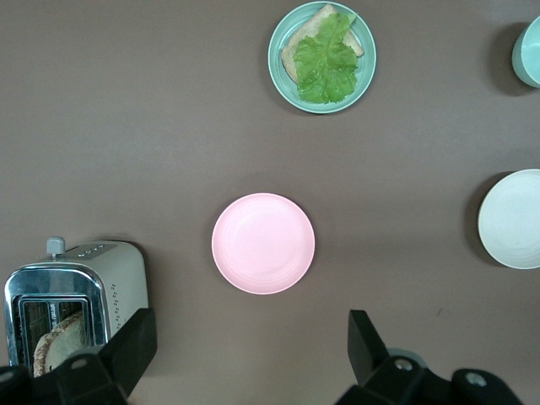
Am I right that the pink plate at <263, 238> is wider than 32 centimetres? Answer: no
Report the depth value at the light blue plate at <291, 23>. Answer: ~58.7 centimetres
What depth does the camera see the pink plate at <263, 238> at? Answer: ~64.5 centimetres
